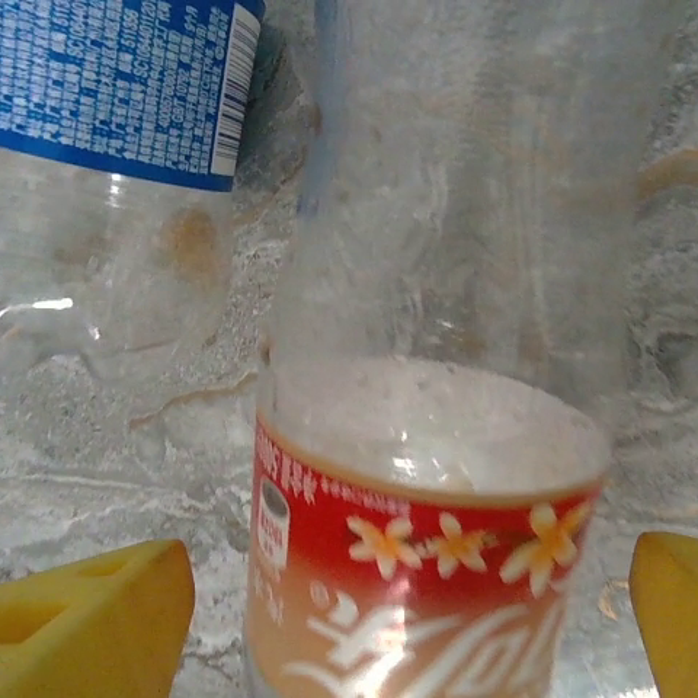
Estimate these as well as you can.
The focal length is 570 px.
1. If a card slides sideways across the lens and the red-labelled bottle at column 426, row 567 is still visible after the blue-labelled bottle at column 99, row 87 is hidden, which side did the card come from, left or right?
1) right 2) left
2
2. If this photo were rotated 90 degrees counterclockwise, would the blue-labelled bottle at column 99, row 87 be above or below the red-labelled bottle at column 426, row 567?
1) below 2) above
1
